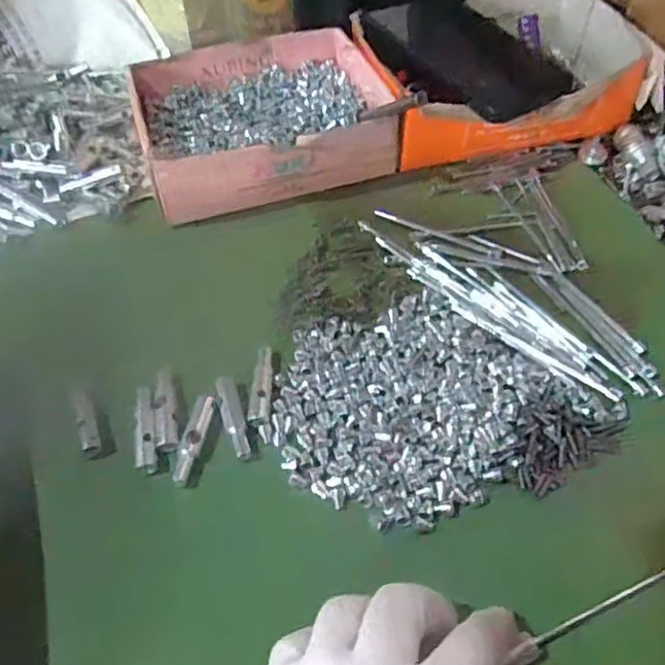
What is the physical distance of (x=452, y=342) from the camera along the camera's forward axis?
1.243ft

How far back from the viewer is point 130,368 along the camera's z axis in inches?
16.40

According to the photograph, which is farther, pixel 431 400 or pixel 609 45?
pixel 609 45

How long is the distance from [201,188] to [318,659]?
30.1 centimetres

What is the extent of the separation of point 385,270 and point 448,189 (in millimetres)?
95

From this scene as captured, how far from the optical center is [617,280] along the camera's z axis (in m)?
0.401

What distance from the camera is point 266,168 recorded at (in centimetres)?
43.1

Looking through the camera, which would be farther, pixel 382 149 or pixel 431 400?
pixel 382 149

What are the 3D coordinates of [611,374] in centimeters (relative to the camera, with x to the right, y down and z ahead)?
(16.0, 2.4, 36.5)

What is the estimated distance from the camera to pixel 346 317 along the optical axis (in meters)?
0.394

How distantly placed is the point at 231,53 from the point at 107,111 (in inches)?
4.32

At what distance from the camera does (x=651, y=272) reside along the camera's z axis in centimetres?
40.2

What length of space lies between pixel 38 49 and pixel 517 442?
53.7 cm

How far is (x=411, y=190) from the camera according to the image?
468 mm

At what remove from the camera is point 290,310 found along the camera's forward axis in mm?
395

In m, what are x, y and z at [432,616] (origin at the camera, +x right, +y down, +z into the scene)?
(0.040, 0.113, 0.253)

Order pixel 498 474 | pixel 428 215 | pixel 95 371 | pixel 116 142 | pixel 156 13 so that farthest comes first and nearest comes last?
1. pixel 156 13
2. pixel 116 142
3. pixel 428 215
4. pixel 95 371
5. pixel 498 474

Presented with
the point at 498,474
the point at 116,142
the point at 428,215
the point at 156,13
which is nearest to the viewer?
the point at 498,474

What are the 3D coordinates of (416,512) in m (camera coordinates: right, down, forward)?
(0.042, 0.090, 0.318)

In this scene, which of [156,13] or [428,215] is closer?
[428,215]

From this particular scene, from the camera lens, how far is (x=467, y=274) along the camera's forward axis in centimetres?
41.2

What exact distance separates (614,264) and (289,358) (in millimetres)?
216

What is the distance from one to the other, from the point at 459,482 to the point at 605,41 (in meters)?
0.393
